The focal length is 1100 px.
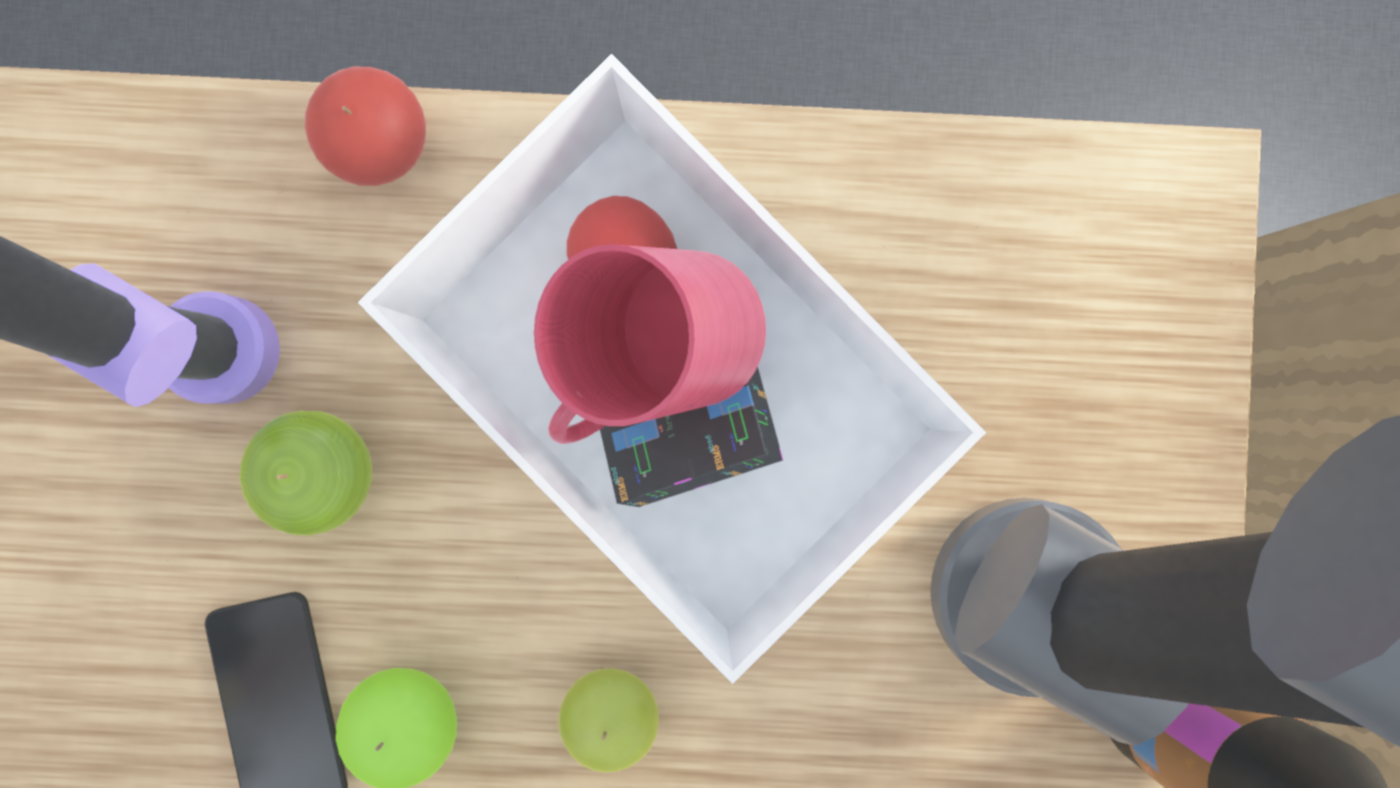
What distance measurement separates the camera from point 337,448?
2.224 ft

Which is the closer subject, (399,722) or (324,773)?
(399,722)

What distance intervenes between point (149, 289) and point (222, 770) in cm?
32.5

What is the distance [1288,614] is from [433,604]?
53.5cm

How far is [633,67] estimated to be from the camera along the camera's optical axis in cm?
136.8

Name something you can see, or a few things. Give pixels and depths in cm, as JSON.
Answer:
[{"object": "mug", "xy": [641, 335], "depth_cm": 65.3}]

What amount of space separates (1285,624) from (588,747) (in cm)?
43.9

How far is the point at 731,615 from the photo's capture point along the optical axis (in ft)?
2.41

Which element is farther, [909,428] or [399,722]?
[909,428]

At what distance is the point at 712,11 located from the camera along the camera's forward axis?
1369 mm

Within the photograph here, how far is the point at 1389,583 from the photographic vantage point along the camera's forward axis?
31.5cm

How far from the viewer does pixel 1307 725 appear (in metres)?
0.57

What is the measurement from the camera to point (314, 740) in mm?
726

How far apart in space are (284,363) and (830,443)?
37.0 centimetres

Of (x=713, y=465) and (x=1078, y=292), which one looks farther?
(x=1078, y=292)

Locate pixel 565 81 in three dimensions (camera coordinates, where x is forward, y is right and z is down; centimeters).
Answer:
(136.8, -16.7, -38.8)

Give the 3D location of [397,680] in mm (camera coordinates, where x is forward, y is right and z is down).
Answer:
(687, -189, 179)

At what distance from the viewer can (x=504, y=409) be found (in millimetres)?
713
